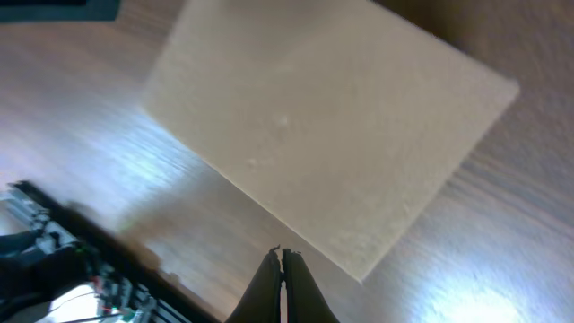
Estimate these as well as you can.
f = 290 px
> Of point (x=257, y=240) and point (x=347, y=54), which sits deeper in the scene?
point (x=257, y=240)
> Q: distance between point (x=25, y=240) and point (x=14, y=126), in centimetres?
about 19.6 centimetres
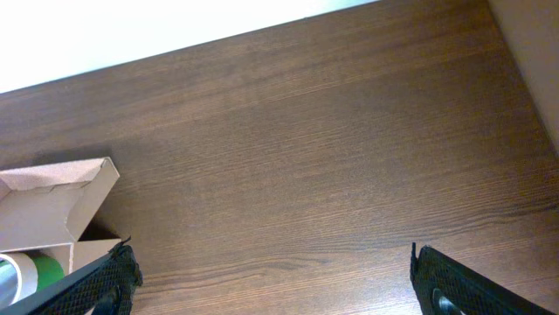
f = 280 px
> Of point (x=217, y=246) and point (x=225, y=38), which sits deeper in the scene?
point (x=225, y=38)
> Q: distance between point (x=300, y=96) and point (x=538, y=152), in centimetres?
about 38.3 centimetres
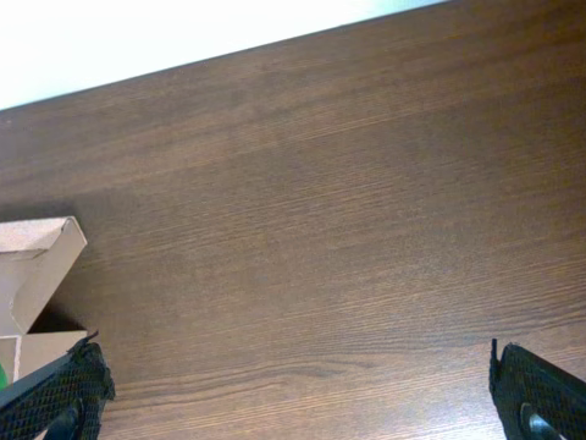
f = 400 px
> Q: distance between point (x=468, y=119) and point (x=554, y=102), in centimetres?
about 10.6 centimetres
